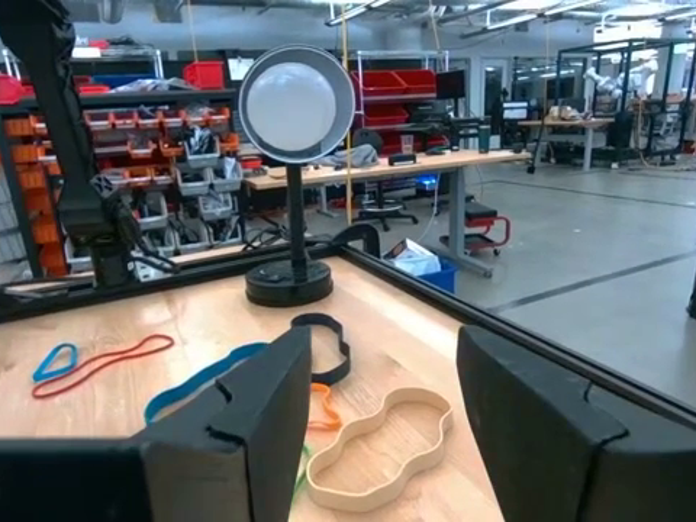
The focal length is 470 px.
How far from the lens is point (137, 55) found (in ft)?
10.743

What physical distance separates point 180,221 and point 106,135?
0.497m

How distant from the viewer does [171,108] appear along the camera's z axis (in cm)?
211.3

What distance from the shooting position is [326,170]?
2551 millimetres

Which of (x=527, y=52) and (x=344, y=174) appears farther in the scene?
(x=527, y=52)

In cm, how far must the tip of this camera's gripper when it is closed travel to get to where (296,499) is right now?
25.1

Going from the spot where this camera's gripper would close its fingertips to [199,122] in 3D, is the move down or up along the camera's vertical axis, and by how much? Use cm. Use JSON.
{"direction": "up", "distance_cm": 64.1}

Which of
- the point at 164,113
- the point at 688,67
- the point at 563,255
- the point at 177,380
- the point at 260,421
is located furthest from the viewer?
the point at 688,67

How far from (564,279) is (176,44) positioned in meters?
4.070

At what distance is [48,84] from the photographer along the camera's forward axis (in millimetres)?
575

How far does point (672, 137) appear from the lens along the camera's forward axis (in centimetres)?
515.6

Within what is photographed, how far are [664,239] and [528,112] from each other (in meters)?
2.518

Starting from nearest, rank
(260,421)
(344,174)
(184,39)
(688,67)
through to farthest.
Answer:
1. (260,421)
2. (344,174)
3. (184,39)
4. (688,67)

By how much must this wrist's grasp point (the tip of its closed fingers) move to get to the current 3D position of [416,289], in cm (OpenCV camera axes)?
(8.4, 1.9, 52.6)

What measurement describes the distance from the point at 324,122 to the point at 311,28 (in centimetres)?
506.1

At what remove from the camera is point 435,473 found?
1.080 feet

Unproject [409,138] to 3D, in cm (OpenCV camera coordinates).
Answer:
(43.3, -86.6, 335.4)

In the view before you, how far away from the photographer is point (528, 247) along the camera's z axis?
132.56 inches

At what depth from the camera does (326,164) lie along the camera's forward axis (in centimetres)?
267.4

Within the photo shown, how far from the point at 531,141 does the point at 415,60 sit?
1690mm

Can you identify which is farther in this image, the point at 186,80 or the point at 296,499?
the point at 186,80

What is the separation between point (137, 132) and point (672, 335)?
2.534 m

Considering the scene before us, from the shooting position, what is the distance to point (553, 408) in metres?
0.069

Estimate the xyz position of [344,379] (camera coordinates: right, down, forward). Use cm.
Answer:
(-0.4, 11.3, 45.0)

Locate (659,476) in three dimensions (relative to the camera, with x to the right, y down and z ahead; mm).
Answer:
(32, 23, 50)

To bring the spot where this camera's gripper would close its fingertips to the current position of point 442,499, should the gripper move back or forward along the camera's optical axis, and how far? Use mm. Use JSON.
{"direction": "forward", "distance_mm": 198}

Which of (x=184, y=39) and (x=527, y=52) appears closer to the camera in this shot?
(x=184, y=39)
